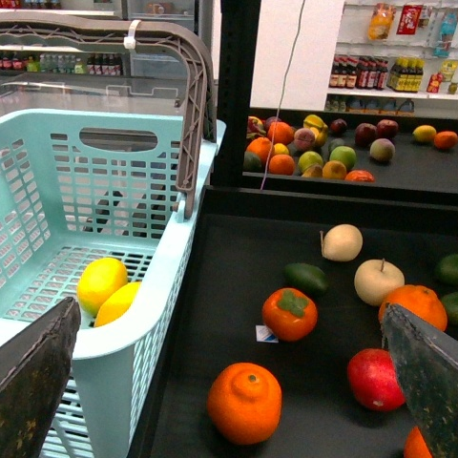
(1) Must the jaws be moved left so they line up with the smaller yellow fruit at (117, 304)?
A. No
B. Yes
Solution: B.
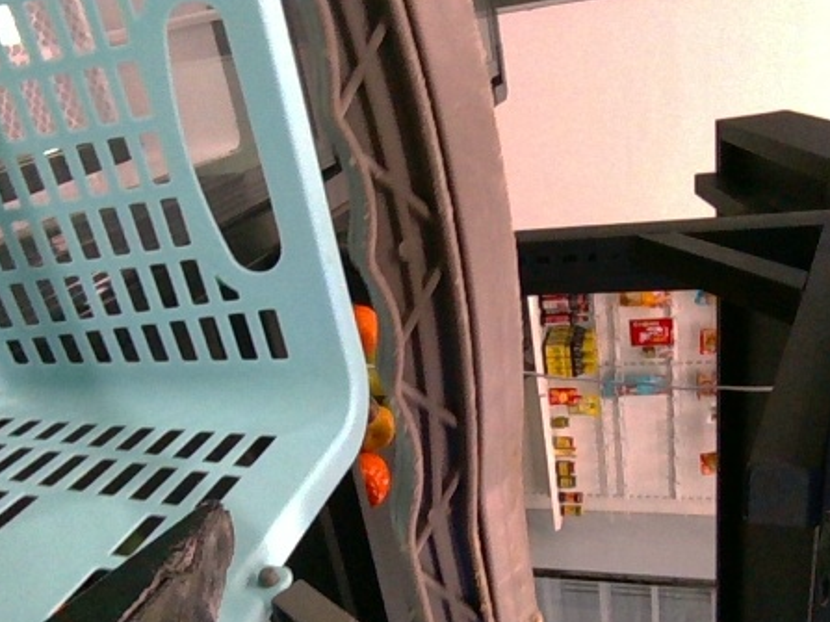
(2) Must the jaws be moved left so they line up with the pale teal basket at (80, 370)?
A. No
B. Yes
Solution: B.
